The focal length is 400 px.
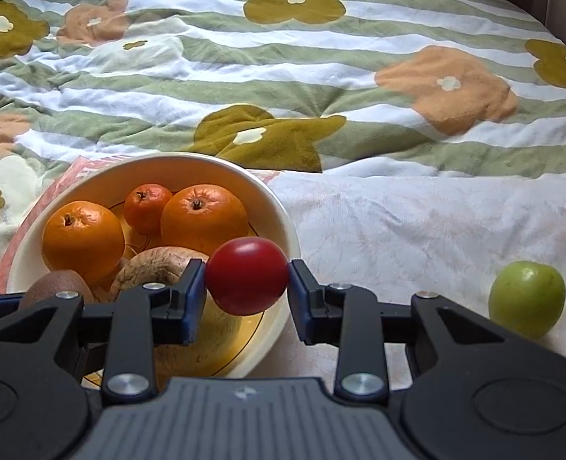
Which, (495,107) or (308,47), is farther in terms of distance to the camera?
(308,47)

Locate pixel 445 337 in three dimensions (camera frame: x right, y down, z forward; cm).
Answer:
(3.4, 2.3, 7.6)

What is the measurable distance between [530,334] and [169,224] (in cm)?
24.3

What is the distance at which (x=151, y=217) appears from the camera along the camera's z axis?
26.9 centimetres

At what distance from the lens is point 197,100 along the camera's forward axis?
0.71 metres

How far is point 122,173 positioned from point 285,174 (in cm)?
14.1

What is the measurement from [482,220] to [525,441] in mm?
275

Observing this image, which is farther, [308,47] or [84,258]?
[308,47]

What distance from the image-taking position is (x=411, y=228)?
0.29m

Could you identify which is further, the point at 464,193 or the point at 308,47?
the point at 308,47

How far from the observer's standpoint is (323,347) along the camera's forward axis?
9.36 inches

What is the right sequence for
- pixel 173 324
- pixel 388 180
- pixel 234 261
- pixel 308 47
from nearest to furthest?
1. pixel 173 324
2. pixel 234 261
3. pixel 388 180
4. pixel 308 47

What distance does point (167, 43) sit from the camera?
81.6 cm

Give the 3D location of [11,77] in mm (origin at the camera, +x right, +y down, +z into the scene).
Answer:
(-680, -365, 776)

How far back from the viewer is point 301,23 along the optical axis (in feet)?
2.75

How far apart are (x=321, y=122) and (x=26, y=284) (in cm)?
50.6

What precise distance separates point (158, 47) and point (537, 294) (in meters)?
0.88

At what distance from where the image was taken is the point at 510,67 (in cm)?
73.6

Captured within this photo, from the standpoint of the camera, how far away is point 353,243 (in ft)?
0.92

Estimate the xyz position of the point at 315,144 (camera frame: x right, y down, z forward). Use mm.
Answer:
(50, -129, 599)

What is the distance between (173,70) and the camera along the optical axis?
0.77 metres

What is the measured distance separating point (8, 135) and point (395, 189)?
0.77 meters

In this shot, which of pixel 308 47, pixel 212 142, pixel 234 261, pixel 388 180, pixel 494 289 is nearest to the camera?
pixel 234 261
